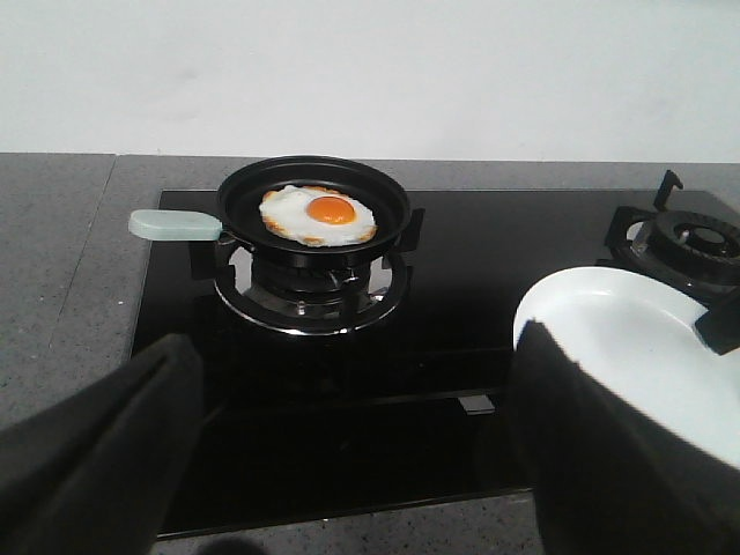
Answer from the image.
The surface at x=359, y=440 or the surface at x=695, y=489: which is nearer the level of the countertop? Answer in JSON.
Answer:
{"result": "surface at x=359, y=440"}
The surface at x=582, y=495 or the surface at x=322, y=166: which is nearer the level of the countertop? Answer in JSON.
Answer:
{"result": "surface at x=322, y=166"}
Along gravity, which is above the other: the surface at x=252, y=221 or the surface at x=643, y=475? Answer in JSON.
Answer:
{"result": "surface at x=643, y=475"}
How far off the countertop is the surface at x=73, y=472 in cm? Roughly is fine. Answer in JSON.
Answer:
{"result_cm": 26}
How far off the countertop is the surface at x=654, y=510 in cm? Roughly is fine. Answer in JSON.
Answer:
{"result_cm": 26}
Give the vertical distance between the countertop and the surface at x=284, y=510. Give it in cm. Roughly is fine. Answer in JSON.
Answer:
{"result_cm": 0}
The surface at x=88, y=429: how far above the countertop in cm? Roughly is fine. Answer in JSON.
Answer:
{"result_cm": 26}
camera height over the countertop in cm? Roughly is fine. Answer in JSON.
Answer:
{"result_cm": 32}
